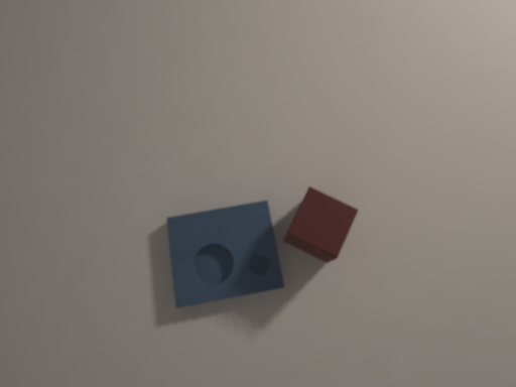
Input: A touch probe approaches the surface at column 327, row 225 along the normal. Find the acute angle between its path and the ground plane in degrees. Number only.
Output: 90
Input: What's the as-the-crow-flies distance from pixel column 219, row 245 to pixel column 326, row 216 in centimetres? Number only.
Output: 9.3
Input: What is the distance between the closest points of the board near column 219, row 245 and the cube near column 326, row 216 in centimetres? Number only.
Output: 0.7
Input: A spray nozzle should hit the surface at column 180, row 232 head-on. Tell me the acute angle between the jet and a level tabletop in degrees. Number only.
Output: 90
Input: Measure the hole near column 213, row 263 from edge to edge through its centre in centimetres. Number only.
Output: 3.3
